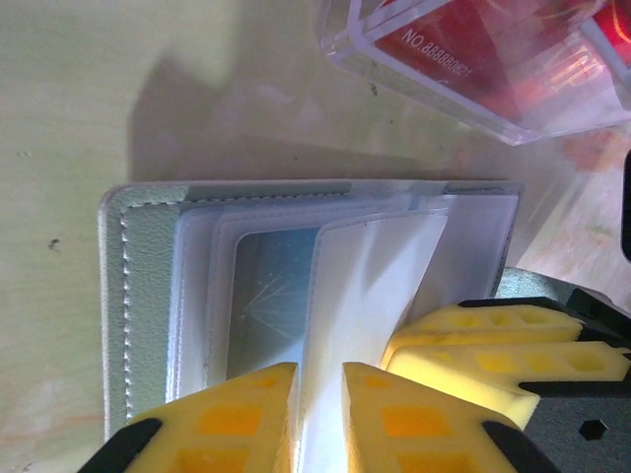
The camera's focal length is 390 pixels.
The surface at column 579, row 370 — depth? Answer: About 10.6 cm from the camera.
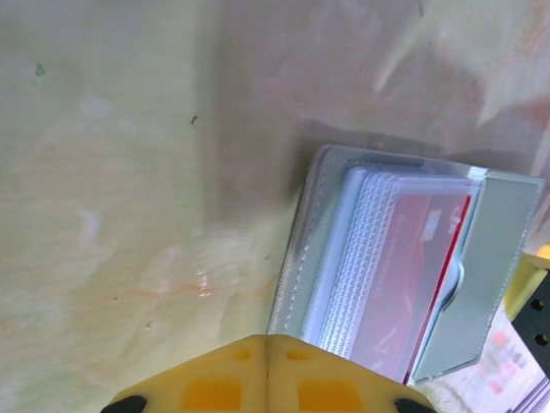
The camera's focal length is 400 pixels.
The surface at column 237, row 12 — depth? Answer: About 7.8 cm from the camera.
